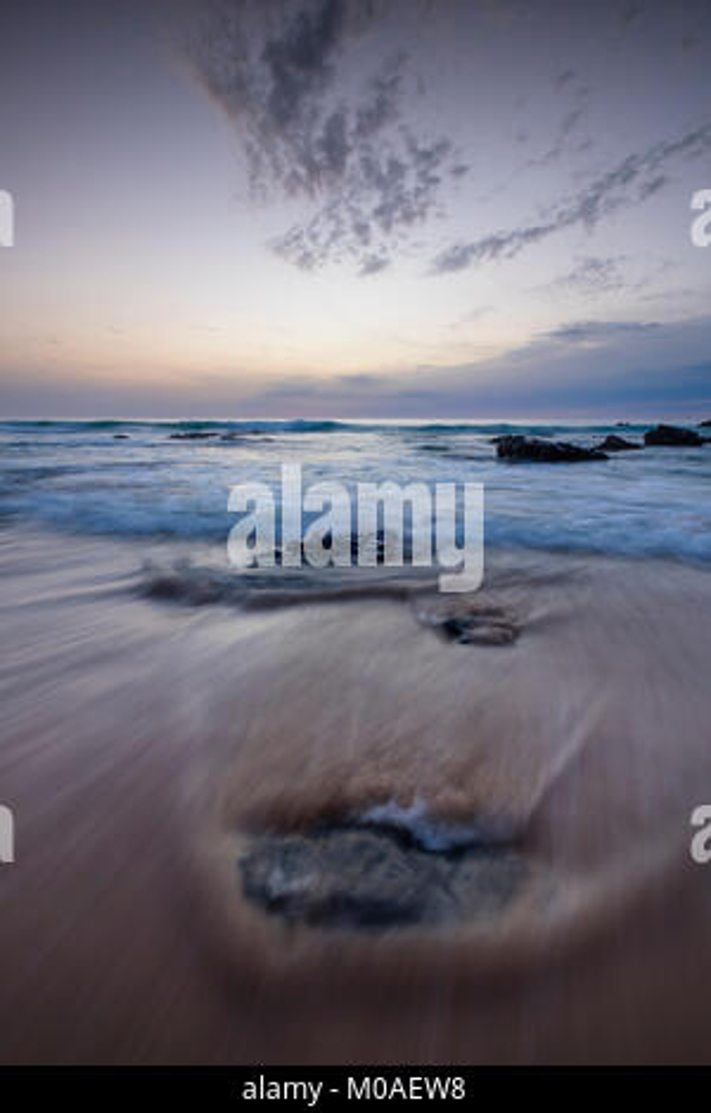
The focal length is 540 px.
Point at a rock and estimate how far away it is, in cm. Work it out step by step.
Location: (375, 879)
Endpoints: (242, 875), (520, 884)
Size in pixels = √((520 − 242)² + (884 − 875)²) = 278 px
Physical size ≈ 70.0 cm
Distance from the camera = focal length × physical size / size in pixels = 540 × 70.0 / 278 = 136.0 cm
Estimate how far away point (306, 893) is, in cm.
134.7
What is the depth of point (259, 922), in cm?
130.6
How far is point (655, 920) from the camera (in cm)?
133.6
